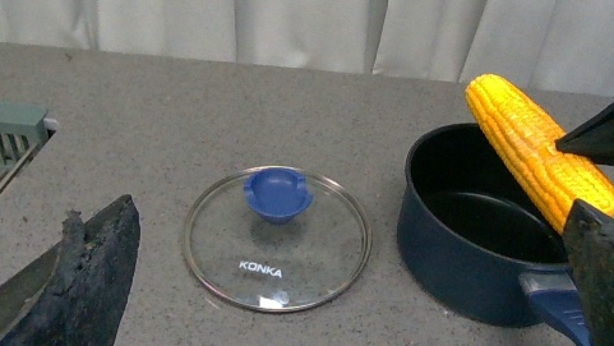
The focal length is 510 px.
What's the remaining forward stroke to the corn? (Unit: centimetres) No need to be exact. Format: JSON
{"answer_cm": 23}

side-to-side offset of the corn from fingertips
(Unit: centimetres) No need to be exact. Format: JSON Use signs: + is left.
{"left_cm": -14}

